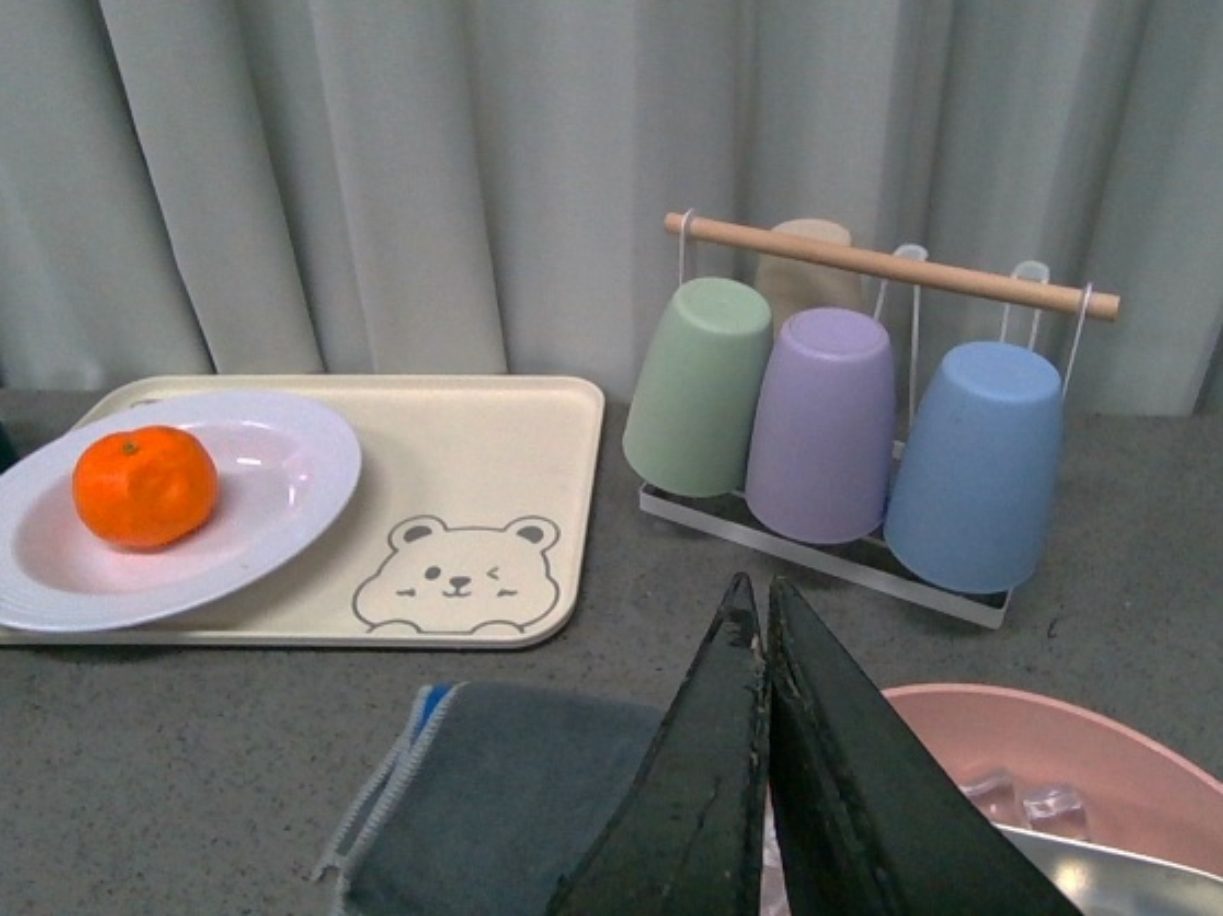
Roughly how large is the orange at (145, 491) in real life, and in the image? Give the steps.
Actual span ≈ 7.3 cm
Edges: (133, 429), (157, 547)
Span in pixels = √((157 − 133)² + (547 − 429)²) = 120 px
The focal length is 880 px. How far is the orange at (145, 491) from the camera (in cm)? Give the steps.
Distance = focal length × actual span ÷ span in pixels = 880 × 7.3 ÷ 120 = 53.5 cm
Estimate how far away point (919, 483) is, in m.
0.421
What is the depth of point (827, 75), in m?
0.559
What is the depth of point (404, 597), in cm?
50.1
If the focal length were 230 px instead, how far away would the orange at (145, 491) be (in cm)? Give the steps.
Distance = focal length × actual span ÷ span in pixels = 230 × 7.3 ÷ 120 = 14.0 cm
